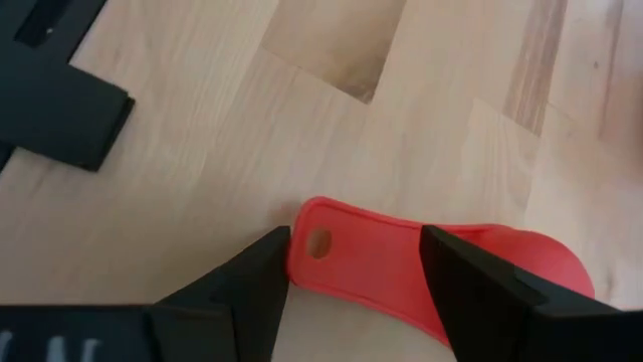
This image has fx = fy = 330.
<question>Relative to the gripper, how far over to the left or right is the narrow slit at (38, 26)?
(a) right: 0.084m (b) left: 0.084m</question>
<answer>b</answer>
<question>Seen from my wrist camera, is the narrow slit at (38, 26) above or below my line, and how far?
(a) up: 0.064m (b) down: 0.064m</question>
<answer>a</answer>
